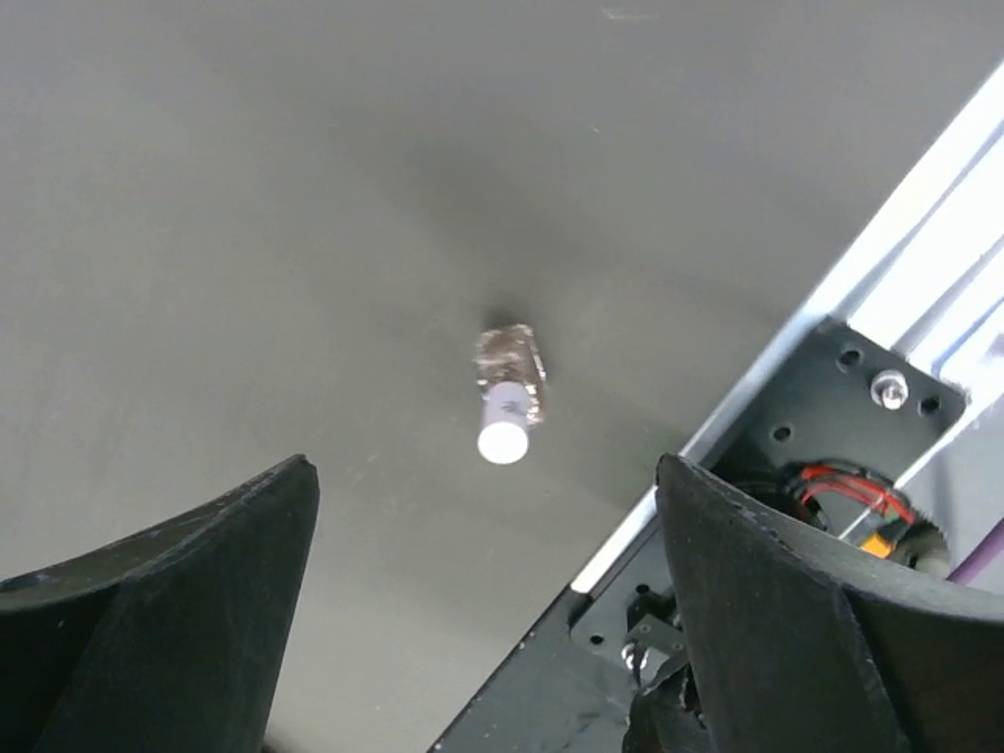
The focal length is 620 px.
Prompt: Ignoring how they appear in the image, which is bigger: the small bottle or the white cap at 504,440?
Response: the small bottle

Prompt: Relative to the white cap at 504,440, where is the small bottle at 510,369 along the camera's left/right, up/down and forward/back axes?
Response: right: 2 millimeters, then up: 23 millimeters, then forward: 28 millimeters

